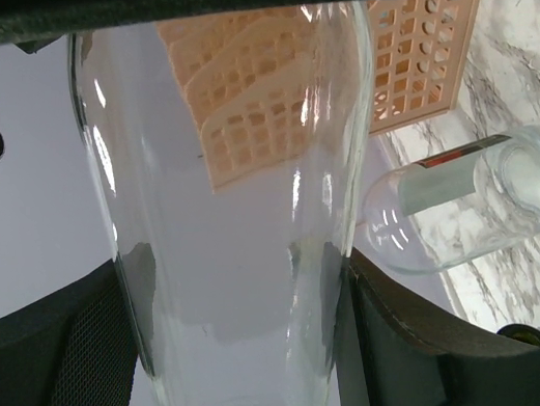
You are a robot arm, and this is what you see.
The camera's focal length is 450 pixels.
Q: Give me the depth of the point at column 36, row 174. No need to be exact.
A: Around 673 millimetres.
Q: How far does the camera sit from the point at column 12, row 247? No need to be exact.
A: Its depth is about 646 millimetres.
Q: Tell me which of the point at column 40, row 333 and the point at column 453, row 63 sits nearer to the lens.
A: Going with the point at column 40, row 333.
Q: How far away does the point at column 203, row 343 sit from the point where this was shot? No need to be exact.
A: Roughly 120 millimetres from the viewpoint.
Q: I'd like the distance from the camera to the point at column 379, row 280. No need to be exact.
A: Somewhere near 107 millimetres.
Q: I need to know if the point at column 140, row 276 is closer than 200 millimetres to the camera.
A: yes
Q: Work out how far the point at column 379, row 280 is from the point at column 40, row 333. No need to be exact.
A: I get 72 millimetres.
